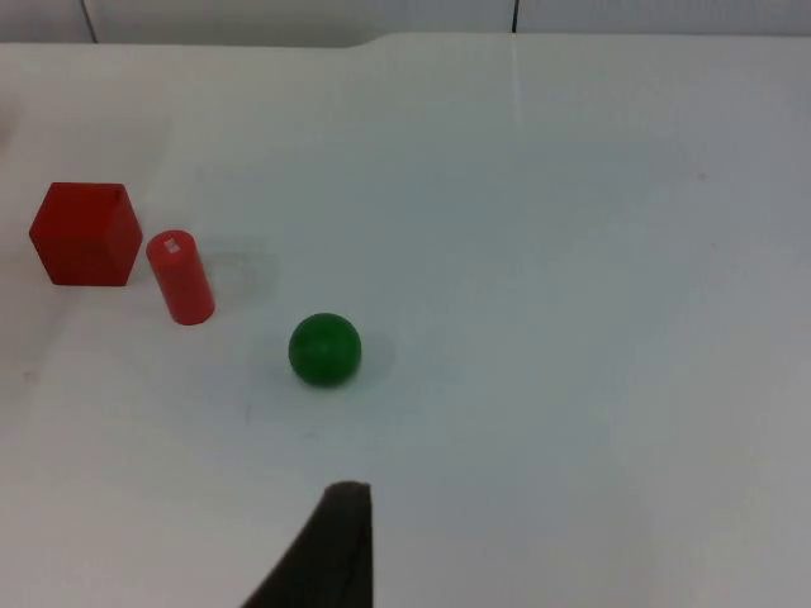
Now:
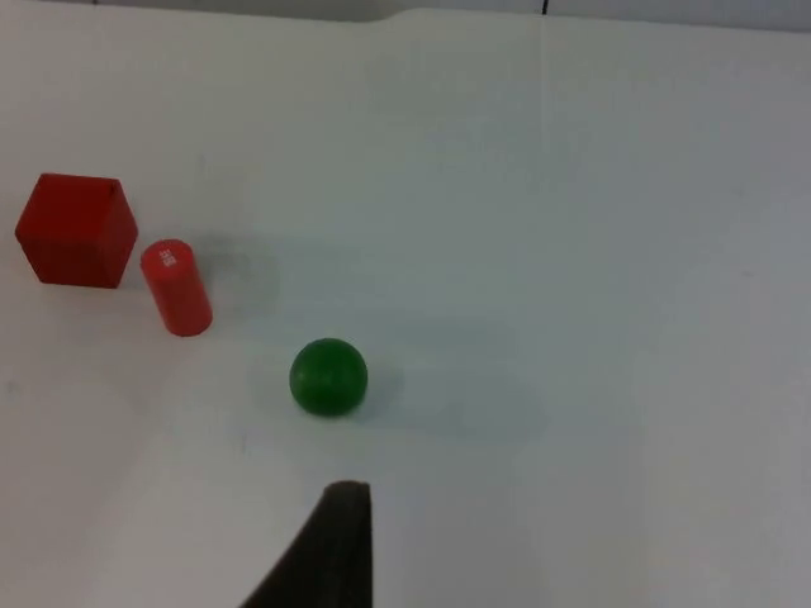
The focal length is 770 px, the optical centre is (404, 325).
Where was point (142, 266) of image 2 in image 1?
[148, 255]
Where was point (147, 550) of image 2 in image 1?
[160, 512]
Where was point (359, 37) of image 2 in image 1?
[343, 61]
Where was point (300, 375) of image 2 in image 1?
[299, 346]
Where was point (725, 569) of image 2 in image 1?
[707, 504]
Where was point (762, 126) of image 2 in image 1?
[722, 118]
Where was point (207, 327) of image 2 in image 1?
[210, 315]
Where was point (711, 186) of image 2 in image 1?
[677, 173]
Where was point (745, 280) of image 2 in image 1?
[713, 252]
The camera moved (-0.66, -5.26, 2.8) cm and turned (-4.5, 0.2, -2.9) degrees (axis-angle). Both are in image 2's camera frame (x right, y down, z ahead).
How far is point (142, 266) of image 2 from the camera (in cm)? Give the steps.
In image 1: (148, 255)
Lens distortion: small
Without the rotation = (148, 255) rotated by (4.5, -0.2, 2.9) degrees = (148, 180)
Shift in y = 180 − 266 = -86 px
Pixels from centre = 180 − 325 = -145 px
Depth = (focal length × move down − pixels from centre × move ahead) ÷ shift = (770 × (-5.26) − (-145) × 2.8) ÷ (-86) = (-4050.2 − (-406)) ÷ (-86) = -3644.2 ÷ (-86) = 42.4 cm
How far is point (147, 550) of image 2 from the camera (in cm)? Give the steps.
In image 1: (160, 512)
Lens distortion: small
Without the rotation = (160, 512) rotated by (4.5, -0.2, 2.9) degrees = (153, 437)
Shift in y = 437 − 550 = -113 px
Pixels from centre = 437 − 325 = 112 px
Depth = (focal length × move down − pixels from centre × move ahead) ÷ shift = (770 × (-5.26) − 112 × 2.8) ÷ (-113) = (-4050.2 − 313.6) ÷ (-113) = -4363.8 ÷ (-113) = 38.6 cm
